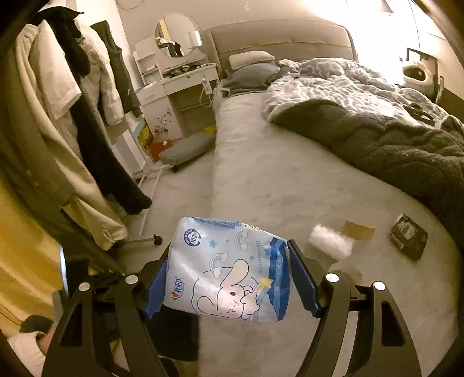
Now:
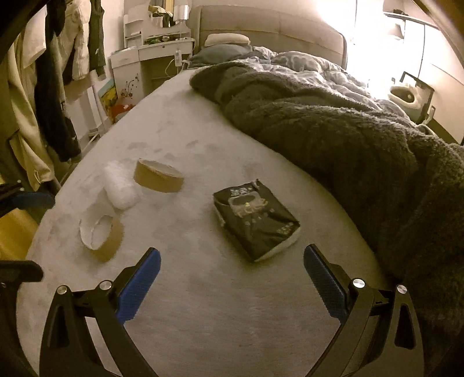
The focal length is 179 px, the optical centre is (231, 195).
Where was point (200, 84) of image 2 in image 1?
[288, 121]
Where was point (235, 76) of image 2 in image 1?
[337, 118]
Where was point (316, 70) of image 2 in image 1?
[340, 72]
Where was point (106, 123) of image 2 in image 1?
[150, 164]
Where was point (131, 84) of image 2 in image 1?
[164, 120]
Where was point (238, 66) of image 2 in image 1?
[328, 104]
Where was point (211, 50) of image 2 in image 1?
[244, 73]
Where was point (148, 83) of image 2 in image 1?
[180, 115]
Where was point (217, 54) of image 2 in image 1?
[253, 77]
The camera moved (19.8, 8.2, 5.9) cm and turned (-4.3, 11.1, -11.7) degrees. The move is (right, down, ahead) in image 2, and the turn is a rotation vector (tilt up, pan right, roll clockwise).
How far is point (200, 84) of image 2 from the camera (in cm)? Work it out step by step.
In image 1: (288, 121)
Lens distortion: too large to triangulate
Estimated depth ~ 40.3 cm
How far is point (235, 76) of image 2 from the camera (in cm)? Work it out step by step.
In image 1: (337, 118)
Lens distortion: too large to triangulate
Estimated depth ~ 29.5 cm
